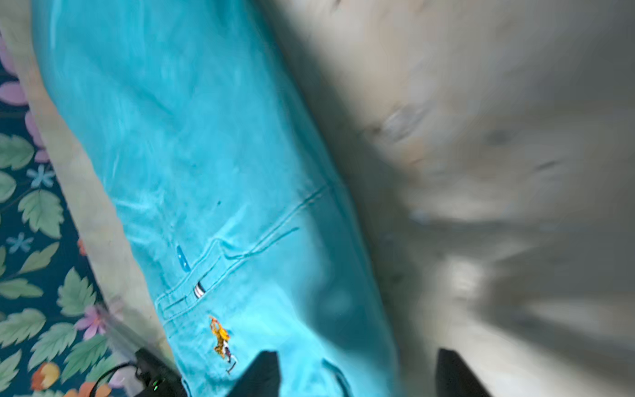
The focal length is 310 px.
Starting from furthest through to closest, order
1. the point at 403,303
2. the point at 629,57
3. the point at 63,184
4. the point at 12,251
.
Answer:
the point at 12,251
the point at 63,184
the point at 403,303
the point at 629,57

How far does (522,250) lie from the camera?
8.2 cm

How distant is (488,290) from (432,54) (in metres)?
0.068

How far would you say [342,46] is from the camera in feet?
0.323

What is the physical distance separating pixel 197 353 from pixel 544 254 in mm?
214

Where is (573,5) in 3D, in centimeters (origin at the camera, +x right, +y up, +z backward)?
(5.6, 3.9, -6.2)

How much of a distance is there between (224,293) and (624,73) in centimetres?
16.1

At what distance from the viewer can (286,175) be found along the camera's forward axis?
0.346 ft

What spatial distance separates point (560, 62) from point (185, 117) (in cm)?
13.0

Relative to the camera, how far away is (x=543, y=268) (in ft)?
0.263

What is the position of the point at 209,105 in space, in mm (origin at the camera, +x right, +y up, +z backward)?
(-41, 33, -122)

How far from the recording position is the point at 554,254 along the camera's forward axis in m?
0.078

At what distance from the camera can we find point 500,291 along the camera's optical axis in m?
0.090

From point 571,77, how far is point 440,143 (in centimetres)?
3.3

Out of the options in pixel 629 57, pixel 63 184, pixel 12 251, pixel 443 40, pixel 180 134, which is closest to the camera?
pixel 629 57

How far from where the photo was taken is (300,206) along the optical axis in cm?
10.4

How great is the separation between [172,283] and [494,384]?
19.0cm

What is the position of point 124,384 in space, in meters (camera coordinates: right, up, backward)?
(-0.342, -0.310, -0.579)

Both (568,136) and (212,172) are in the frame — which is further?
(212,172)

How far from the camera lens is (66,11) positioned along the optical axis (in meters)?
0.185

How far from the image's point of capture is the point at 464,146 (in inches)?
3.35

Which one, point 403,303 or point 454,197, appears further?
point 403,303

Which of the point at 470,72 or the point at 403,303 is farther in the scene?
the point at 403,303
